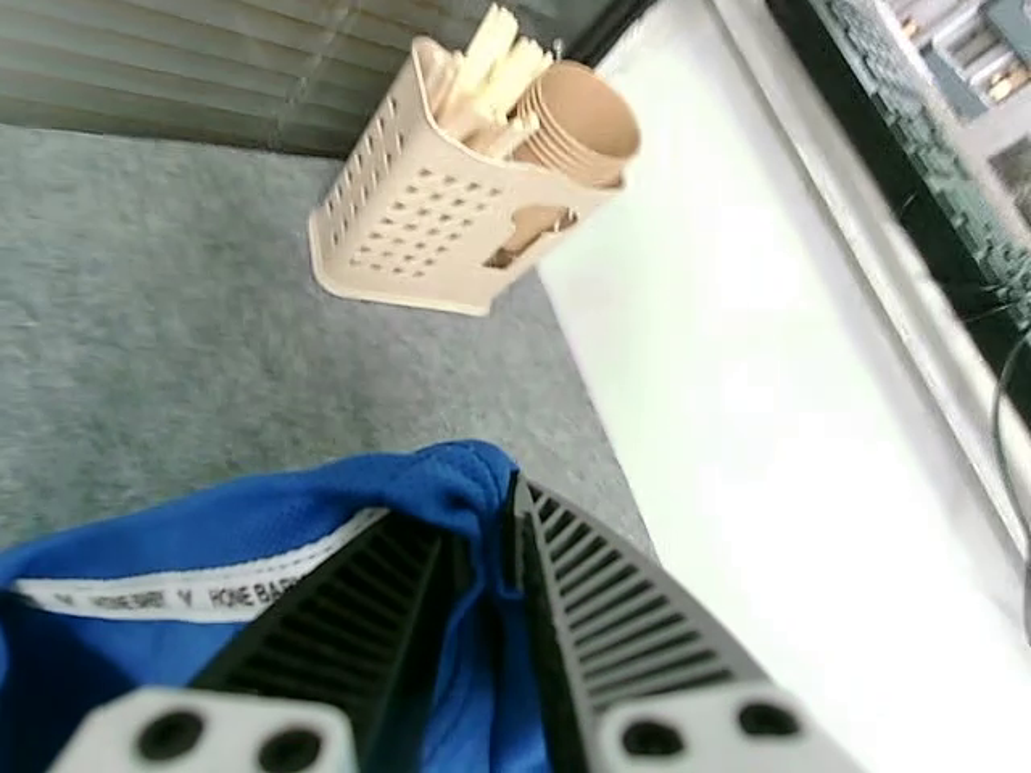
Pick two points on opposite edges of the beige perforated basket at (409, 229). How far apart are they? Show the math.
Real size: about 13.6 cm
Opposite edges: (358, 147), (518, 276)
Size in pixels = sqrt((518 - 358)^2 + (276 - 147)^2) = 206 px
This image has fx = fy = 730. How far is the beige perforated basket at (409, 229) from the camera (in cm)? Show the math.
Depth = focal length * real size / size in pixels = 730 * 13.6 / 206 = 48.2 cm
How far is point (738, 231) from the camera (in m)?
0.51
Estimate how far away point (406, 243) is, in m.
0.45
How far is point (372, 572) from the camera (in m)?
0.10
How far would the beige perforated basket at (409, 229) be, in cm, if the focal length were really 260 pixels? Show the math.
Depth = focal length * real size / size in pixels = 260 * 13.6 / 206 = 17.2 cm
